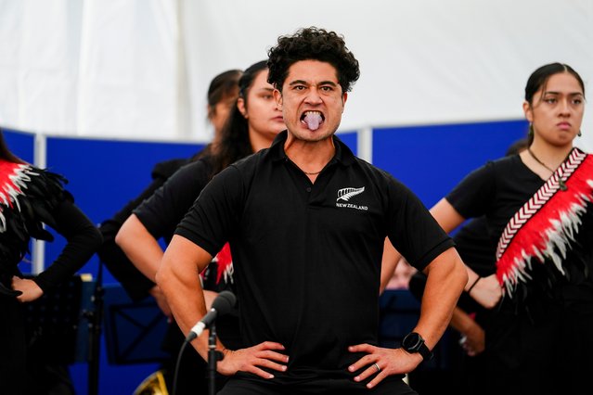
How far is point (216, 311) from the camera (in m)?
5.387
